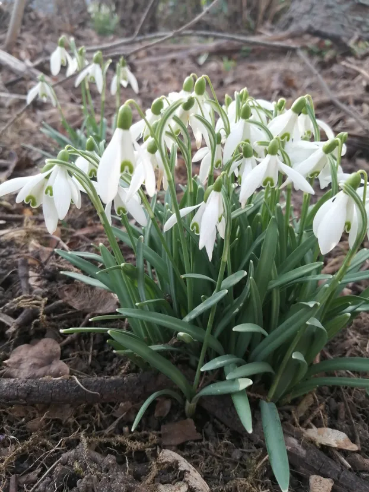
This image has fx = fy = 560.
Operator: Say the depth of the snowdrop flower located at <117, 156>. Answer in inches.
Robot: About 8.6 inches.
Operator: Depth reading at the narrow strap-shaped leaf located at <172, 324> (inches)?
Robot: About 10.5 inches.
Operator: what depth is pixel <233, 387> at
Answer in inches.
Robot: About 10.2 inches.
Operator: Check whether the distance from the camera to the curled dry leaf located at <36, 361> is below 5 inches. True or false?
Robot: False.
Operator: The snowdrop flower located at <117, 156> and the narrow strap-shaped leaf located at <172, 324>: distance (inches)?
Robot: About 3.5 inches.
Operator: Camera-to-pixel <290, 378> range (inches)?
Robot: About 11.2 inches.
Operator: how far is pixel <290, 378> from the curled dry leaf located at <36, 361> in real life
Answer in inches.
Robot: About 5.4 inches.
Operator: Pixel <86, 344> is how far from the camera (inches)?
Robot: About 13.0 inches.
